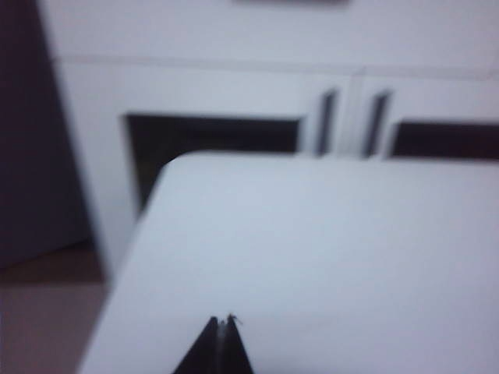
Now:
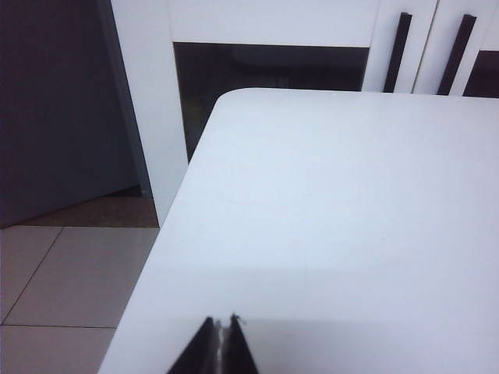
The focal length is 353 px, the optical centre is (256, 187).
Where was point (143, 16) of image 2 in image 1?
[96, 92]
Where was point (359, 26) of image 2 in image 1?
[290, 103]
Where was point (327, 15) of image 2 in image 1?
[263, 94]
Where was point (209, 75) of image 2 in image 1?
[158, 142]
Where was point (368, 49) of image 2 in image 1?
[297, 122]
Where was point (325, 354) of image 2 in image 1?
out of view
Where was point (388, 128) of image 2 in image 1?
[316, 191]
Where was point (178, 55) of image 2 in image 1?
[129, 125]
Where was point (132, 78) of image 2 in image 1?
[84, 145]
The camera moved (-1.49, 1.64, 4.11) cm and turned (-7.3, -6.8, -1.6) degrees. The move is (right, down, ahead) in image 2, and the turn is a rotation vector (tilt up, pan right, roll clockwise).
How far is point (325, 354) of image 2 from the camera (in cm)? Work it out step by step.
In image 1: out of view, so can't triangulate
Depth ≈ 18.1 cm
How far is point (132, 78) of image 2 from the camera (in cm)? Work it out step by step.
In image 1: (84, 145)
Lens distortion: small
Without the rotation = (84, 145) rotated by (7.3, 6.8, 1.6) degrees = (132, 97)
Parallax in y = 97 - 78 = 19 px
Pixels from centre = 97 - 187 = -90 px
Depth = (focal length * move down - pixels from centre * move ahead) / parallax = (353 * 1.64 - (-90) * 4.11) / 19 = (578.92 - (-369.9)) / 19 = 948.82 / 19 = 49.9 cm
